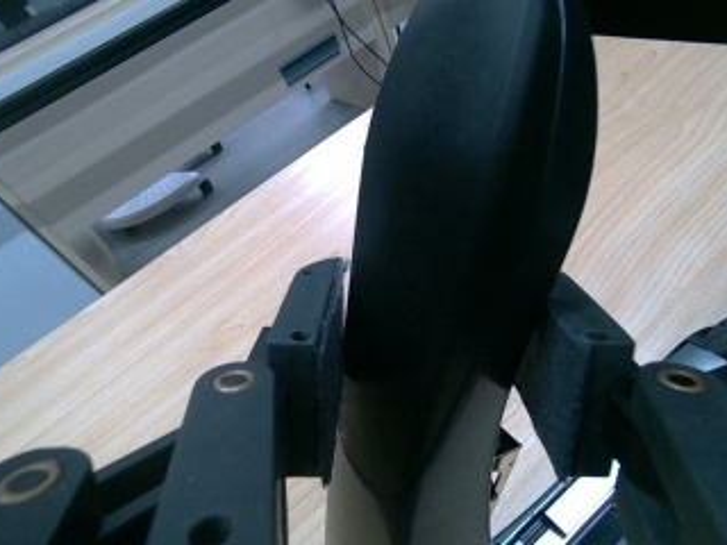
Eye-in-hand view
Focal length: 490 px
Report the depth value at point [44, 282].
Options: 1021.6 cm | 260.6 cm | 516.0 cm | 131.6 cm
131.6 cm
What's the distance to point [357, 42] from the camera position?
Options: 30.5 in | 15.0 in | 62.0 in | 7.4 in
62.0 in
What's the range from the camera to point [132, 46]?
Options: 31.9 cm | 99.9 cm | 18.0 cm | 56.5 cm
99.9 cm
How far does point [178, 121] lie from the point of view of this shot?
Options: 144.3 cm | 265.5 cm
144.3 cm
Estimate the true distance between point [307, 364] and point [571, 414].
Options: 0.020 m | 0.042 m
0.042 m
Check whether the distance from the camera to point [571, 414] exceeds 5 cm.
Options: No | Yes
Yes
